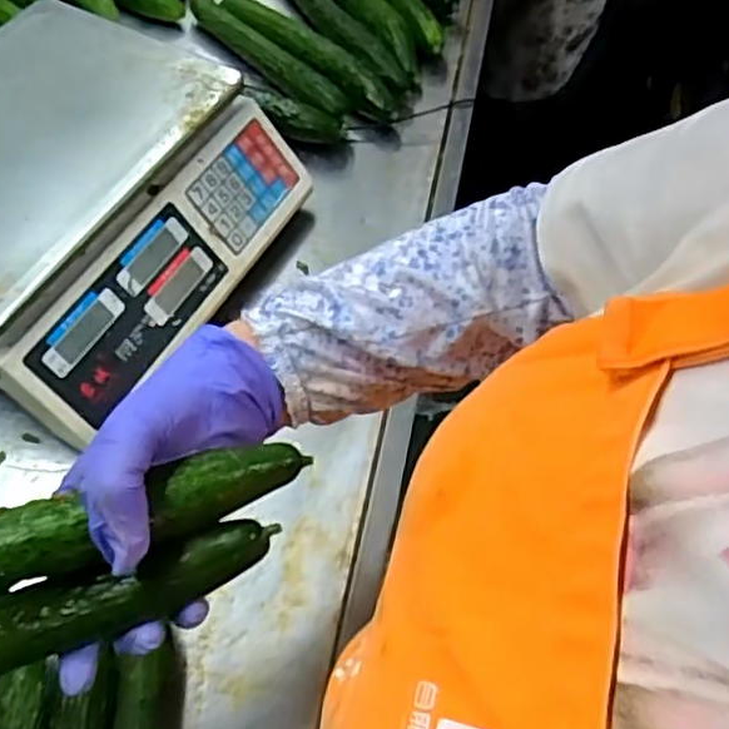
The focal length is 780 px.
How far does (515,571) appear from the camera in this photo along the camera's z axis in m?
0.246

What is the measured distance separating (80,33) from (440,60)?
0.391 meters

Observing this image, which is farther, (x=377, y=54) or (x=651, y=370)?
(x=377, y=54)

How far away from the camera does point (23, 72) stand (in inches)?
24.93

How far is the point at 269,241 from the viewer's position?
0.682 m

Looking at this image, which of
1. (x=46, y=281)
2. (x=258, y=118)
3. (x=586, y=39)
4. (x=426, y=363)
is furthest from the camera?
(x=586, y=39)

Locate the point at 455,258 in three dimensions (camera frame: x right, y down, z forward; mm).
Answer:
(46, -54, 405)

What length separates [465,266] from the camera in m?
0.403

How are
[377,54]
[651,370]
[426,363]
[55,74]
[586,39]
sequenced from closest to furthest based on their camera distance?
[651,370] → [426,363] → [55,74] → [377,54] → [586,39]

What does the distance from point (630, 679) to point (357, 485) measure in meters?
0.396

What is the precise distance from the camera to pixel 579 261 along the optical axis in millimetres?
386

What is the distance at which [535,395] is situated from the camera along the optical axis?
282 mm

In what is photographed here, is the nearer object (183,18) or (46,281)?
(46,281)

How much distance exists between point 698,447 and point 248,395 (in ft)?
0.681

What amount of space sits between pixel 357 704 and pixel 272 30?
29.71 inches

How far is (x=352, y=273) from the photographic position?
1.345 ft

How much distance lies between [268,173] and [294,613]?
1.257 ft

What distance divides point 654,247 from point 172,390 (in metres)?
0.215

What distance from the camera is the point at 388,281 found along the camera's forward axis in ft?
1.320

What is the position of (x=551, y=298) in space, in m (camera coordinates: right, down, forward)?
(0.095, -0.034, 0.409)

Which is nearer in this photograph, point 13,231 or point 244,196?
point 13,231

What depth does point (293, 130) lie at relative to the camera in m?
0.774

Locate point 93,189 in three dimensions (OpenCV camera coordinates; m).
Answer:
(-0.205, -0.132, 0.574)
